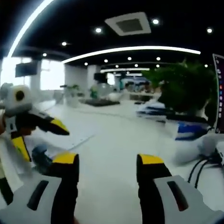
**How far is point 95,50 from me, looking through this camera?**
Approximately 4013mm.

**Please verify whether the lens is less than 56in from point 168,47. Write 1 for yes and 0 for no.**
0

